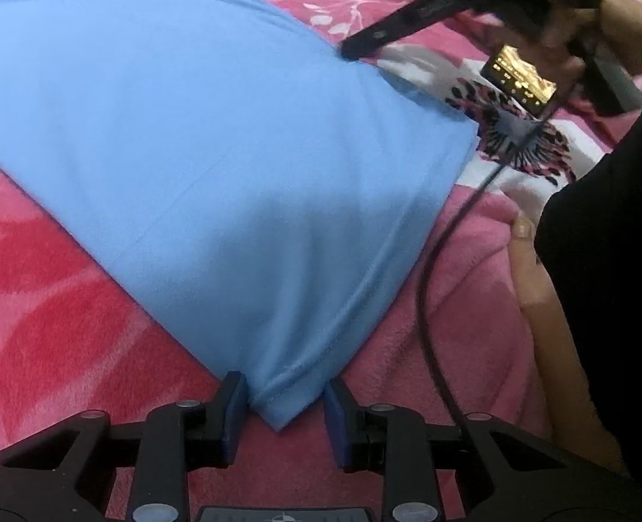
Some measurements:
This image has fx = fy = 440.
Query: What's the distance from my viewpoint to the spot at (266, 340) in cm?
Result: ~16.0 cm
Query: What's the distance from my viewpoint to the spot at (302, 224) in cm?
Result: ~19.3 cm
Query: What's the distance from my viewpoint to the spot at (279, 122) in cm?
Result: ~22.7 cm
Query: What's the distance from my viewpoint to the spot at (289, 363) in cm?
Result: ~15.8 cm
